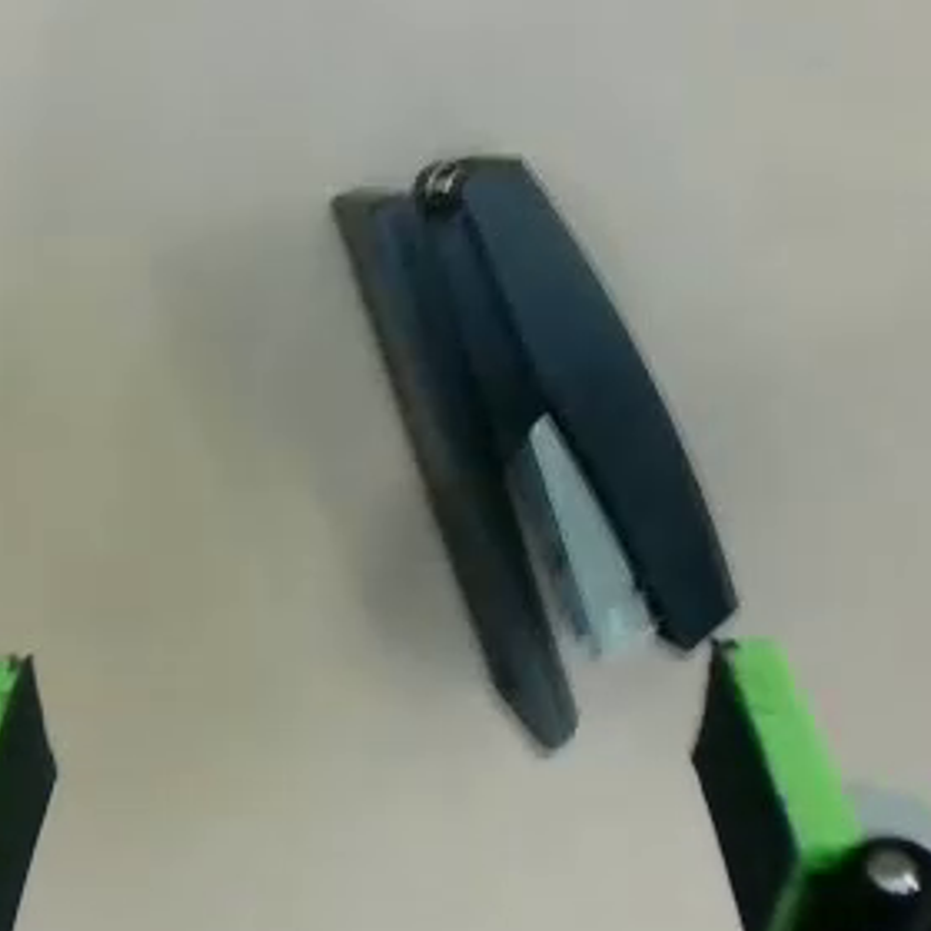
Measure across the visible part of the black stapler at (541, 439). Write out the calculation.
Actual size ≈ 5.0 cm
Edges: (423, 480), (658, 399)
Apparent size = √((658 - 423)² + (480 - 399)²) = 249 px
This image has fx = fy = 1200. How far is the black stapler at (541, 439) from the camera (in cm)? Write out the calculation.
Depth = focal length · actual size / apparent size = 1200 · 5.0 / 249 = 24.1 cm
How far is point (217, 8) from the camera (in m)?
0.229
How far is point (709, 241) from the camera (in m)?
0.253
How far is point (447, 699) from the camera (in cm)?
26.3
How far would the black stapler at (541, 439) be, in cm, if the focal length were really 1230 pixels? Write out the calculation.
Depth = focal length · actual size / apparent size = 1230 · 5.0 / 249 = 24.7 cm
